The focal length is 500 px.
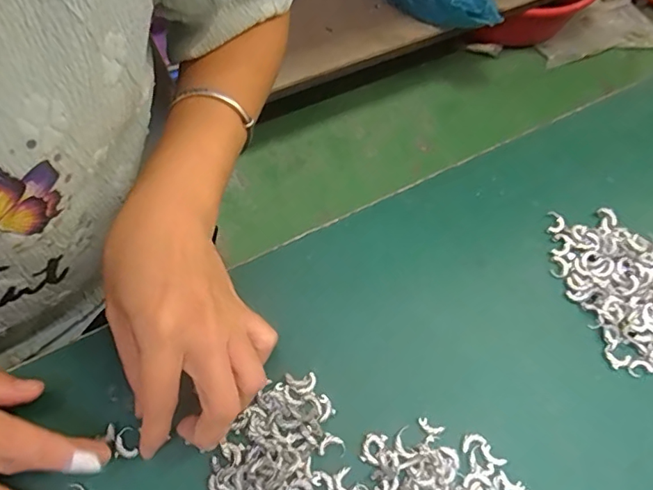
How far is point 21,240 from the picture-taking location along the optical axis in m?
0.225

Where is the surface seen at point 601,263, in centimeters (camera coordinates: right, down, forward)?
(17.0, 1.1, 32.9)

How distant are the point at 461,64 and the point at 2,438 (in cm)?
138.0

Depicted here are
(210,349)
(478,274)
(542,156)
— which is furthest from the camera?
(542,156)

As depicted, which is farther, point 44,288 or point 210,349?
point 44,288

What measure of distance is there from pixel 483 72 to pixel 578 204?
1.142m

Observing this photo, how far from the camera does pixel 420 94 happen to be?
1.349 m

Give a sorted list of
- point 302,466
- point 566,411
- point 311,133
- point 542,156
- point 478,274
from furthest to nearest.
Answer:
point 311,133 → point 542,156 → point 478,274 → point 566,411 → point 302,466

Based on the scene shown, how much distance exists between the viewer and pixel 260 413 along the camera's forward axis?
27.1 cm

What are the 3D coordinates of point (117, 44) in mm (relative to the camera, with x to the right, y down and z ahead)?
(-95, -91, 218)

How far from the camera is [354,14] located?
1154 millimetres

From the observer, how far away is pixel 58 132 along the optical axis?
201 mm

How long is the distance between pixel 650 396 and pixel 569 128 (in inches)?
7.47

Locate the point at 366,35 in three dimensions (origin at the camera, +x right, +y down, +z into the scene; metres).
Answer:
(0.085, -0.467, 1.110)

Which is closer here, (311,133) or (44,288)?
(44,288)

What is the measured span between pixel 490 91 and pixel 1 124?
1365mm

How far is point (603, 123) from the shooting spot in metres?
0.392

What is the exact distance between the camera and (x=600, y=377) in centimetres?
30.8

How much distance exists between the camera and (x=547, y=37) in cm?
136.1

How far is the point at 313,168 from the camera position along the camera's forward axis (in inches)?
47.03

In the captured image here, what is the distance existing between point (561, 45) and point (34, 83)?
1456 millimetres

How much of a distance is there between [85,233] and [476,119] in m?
1.219

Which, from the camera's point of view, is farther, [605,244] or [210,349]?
[605,244]
